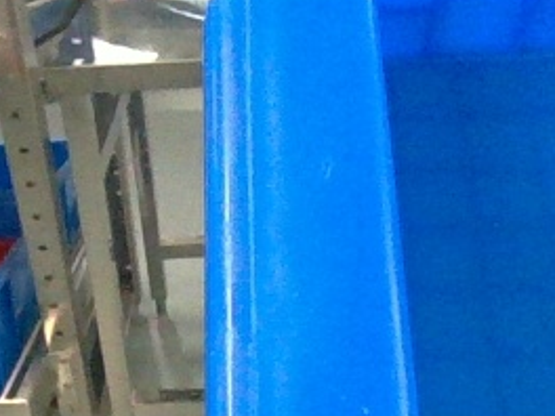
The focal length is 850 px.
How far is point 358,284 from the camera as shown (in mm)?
83

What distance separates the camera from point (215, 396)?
8.1 centimetres

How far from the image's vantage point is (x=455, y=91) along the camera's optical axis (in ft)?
0.955

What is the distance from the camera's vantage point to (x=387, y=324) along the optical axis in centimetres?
8.0

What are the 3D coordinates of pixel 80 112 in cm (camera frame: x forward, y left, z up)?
(122.4, 27.8, 13.3)

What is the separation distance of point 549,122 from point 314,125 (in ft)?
0.712

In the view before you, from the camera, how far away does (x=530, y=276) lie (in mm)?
267

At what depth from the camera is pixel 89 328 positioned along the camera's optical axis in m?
1.372

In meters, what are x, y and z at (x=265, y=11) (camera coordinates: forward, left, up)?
(0.103, 0.001, 0.023)

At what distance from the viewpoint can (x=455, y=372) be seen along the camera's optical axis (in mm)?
245

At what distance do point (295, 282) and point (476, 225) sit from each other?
201 millimetres

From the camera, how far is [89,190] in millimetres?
1271

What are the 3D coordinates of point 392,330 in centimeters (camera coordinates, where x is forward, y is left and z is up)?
(8.0, -1.1, -1.2)

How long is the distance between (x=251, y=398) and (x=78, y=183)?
1216 mm

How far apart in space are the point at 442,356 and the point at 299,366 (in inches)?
6.95

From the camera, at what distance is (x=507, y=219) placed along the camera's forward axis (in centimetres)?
27.7
